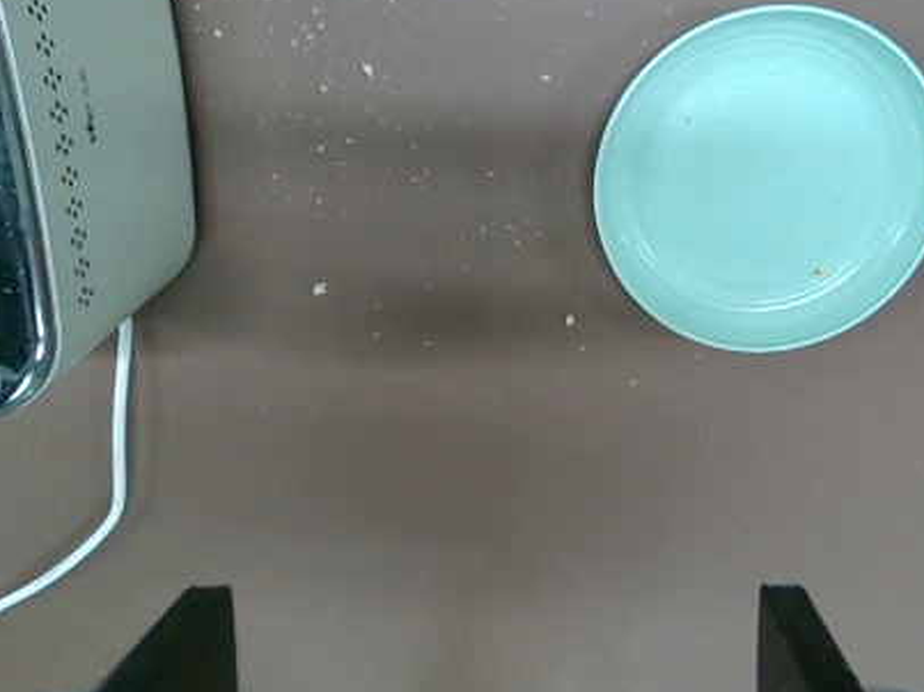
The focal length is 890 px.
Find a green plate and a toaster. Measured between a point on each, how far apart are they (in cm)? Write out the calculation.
Green plate: pixel (773, 166), depth ≈ 51.1 cm
Toaster: pixel (5, 211), depth ≈ 33.1 cm
Offset in the image plane ≈ 33.4 cm
Depth offset = 51.1 - 33.1 = 18.0 cm
Straight-line distance = √(offset in the image plane² + depth offset²) = √(33.4² + 18.0²) = 37.9 cm
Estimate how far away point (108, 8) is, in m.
0.397
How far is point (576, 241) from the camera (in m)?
0.528
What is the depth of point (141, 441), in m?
0.566
